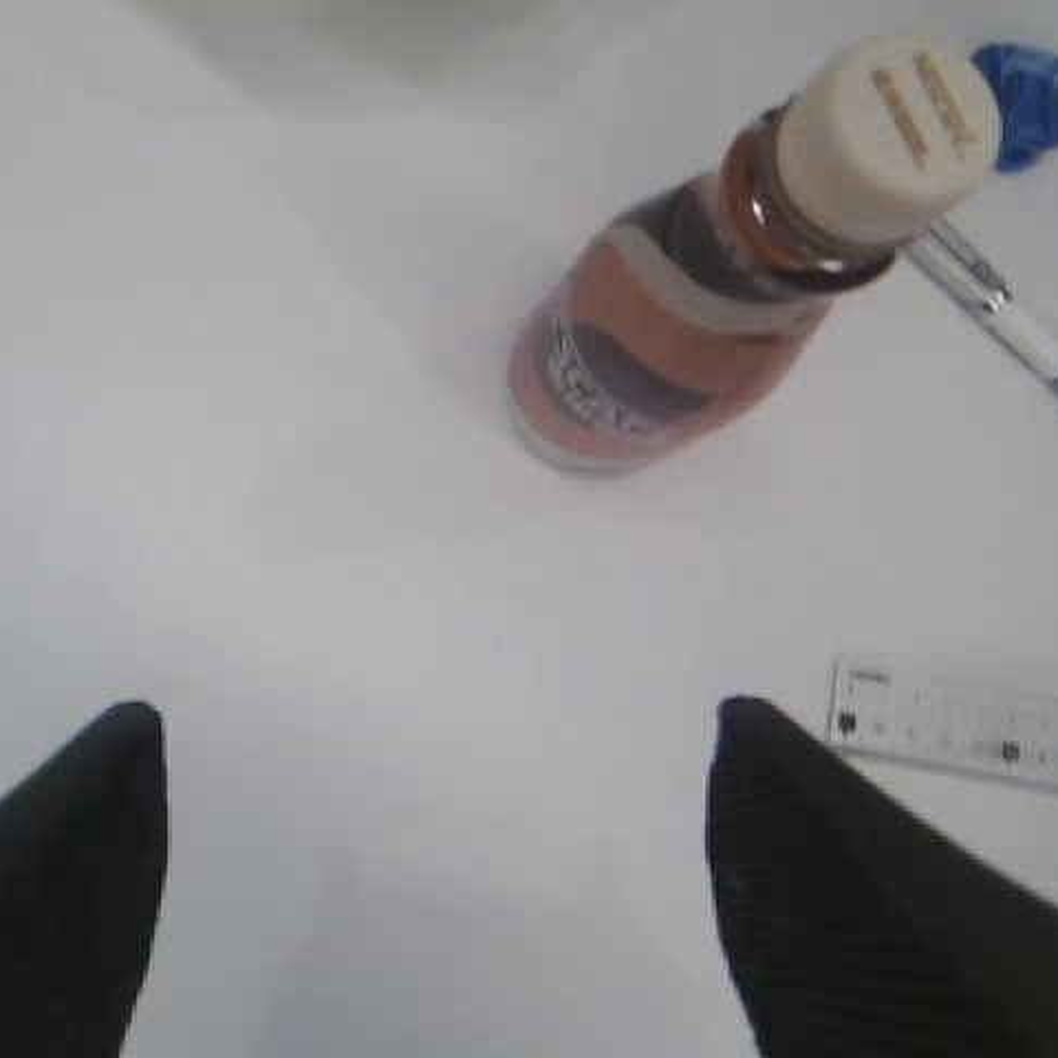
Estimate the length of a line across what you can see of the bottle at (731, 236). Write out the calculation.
Actual size ≈ 3.9 cm
Opposite edges: (681, 185), (817, 323)
Size in pixels = √((817 − 681)² + (323 − 185)²) = 194 px
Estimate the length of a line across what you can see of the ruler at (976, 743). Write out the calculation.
Actual size ≈ 2.7 cm
Opposite edges: (971, 775), (988, 686)
Size in pixels = √((988 − 971)² + (775 − 686)²) = 91 px
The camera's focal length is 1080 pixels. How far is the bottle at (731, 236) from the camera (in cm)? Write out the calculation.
Distance = focal length × actual size / size in pixels = 1080 × 3.9 / 194 = 21.7 cm
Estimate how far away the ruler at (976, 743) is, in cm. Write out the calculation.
Distance = focal length × actual size / size in pixels = 1080 × 2.7 / 91 = 32.0 cm
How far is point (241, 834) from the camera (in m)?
0.293
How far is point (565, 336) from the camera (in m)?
0.262
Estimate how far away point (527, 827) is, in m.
0.306
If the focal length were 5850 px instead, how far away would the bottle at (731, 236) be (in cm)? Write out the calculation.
Distance = focal length × actual size / size in pixels = 5850 × 3.9 / 194 = 117.6 cm
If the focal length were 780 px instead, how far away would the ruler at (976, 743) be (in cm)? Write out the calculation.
Distance = focal length × actual size / size in pixels = 780 × 2.7 / 91 = 23.1 cm
